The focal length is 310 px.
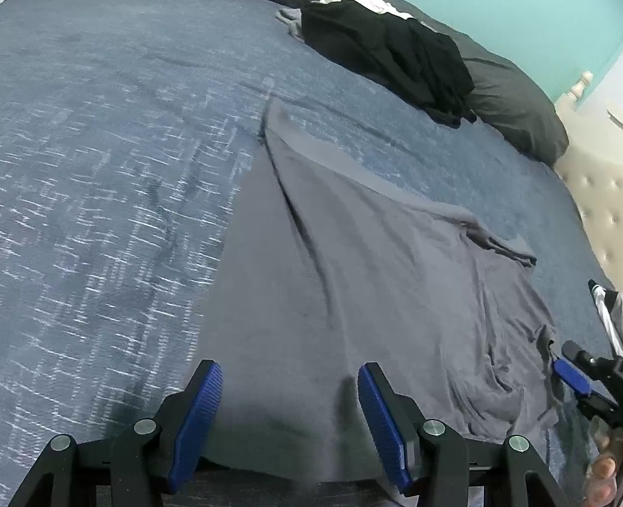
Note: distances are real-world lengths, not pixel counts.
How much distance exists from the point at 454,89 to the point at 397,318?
1.958 feet

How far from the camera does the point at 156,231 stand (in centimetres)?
13.8

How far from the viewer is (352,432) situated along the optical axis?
126 mm

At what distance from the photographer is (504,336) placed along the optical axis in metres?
0.229

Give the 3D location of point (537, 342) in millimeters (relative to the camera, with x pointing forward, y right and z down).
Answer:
(253, 245, 86)

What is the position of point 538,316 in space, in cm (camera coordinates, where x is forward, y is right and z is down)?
(27.4, 26.0, 6.2)

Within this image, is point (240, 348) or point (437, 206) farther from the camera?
point (437, 206)

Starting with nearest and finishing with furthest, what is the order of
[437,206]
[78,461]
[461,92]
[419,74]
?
1. [78,461]
2. [437,206]
3. [419,74]
4. [461,92]

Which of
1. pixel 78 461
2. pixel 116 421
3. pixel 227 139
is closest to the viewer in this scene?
pixel 78 461

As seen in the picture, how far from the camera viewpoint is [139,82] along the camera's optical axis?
0.196 metres

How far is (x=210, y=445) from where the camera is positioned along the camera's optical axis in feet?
0.321

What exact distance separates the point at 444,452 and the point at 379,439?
1.04 inches

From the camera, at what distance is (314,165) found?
0.220 metres

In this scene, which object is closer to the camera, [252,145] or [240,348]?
[240,348]

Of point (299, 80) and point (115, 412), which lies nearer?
point (115, 412)

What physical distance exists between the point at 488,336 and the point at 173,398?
0.768 ft

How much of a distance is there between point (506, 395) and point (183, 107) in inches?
12.68

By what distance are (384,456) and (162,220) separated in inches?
5.56

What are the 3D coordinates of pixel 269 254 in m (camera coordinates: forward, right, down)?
(0.163, -0.022, 0.000)

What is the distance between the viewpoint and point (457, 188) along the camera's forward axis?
0.349m

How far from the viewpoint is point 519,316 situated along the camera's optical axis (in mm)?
260

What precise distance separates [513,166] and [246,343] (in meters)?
0.817

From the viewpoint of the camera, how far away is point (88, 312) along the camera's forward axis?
10.4 centimetres
